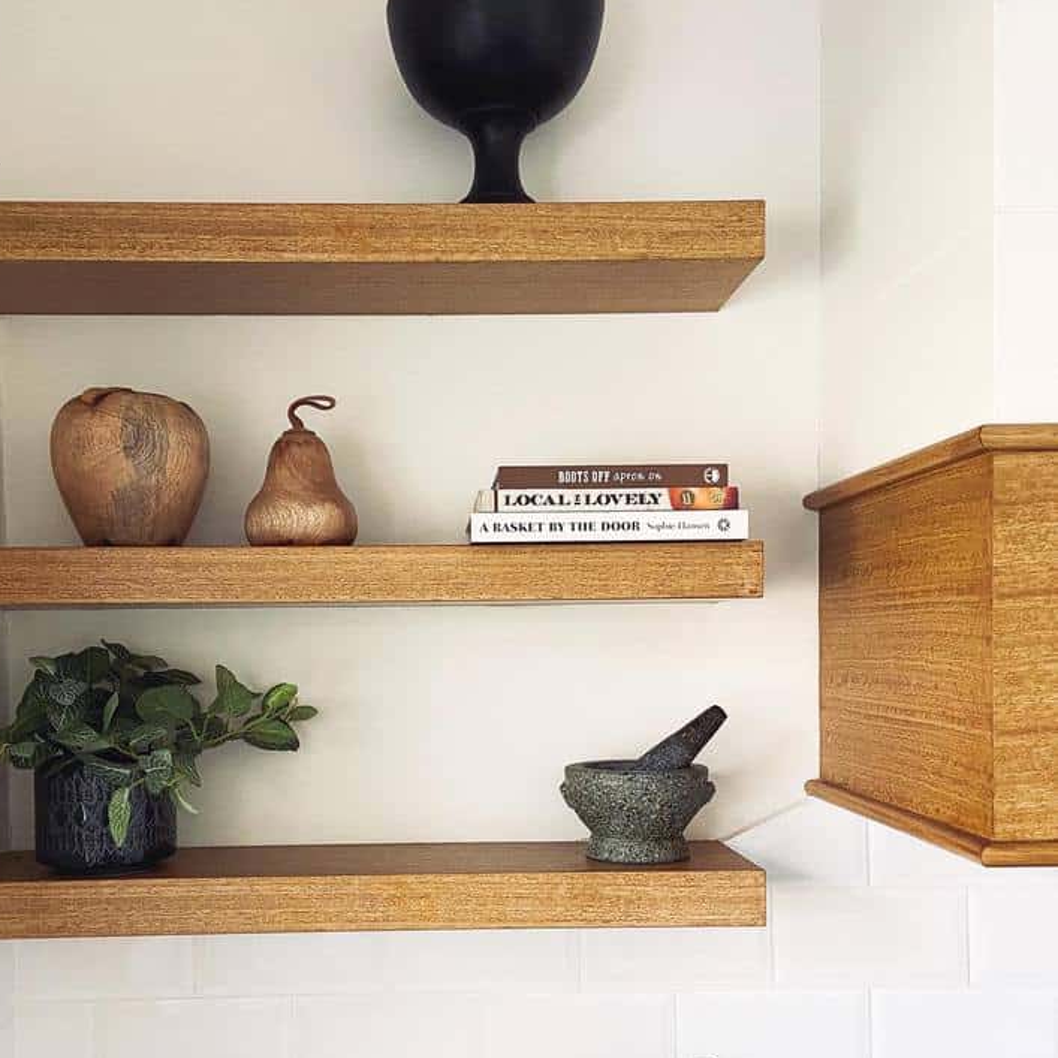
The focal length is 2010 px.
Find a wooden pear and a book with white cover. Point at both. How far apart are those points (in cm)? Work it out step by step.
Wooden pear: pixel (300, 490), depth: about 182.7 cm
Book with white cover: pixel (602, 529), depth: about 179.6 cm
Offset in the image plane: about 27.4 cm
Depth offset = 182.7 - 179.6 = 3.1 cm
Total distance = sqrt(offset in the image plane^2 + depth offset^2) = sqrt(27.4^2 + 3.1^2) = 27.6 cm
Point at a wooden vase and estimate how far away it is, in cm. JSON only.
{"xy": [130, 466], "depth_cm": 179.8}
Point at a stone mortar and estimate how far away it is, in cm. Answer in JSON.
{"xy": [635, 808], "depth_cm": 183.0}
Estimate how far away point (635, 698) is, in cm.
199.0
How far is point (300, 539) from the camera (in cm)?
181.7
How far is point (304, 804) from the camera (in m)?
1.99
